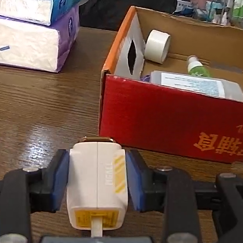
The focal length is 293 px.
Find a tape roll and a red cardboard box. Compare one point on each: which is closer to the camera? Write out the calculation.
Tape roll: at (158, 45), depth ≈ 39.6 cm
Red cardboard box: at (217, 133), depth ≈ 23.3 cm
Depths: 23.3 < 39.6
Closer to the camera: red cardboard box
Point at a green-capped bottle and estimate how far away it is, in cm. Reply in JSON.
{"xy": [198, 67], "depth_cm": 35.7}
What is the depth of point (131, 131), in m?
0.250
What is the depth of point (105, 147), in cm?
14.1
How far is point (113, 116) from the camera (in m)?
0.247
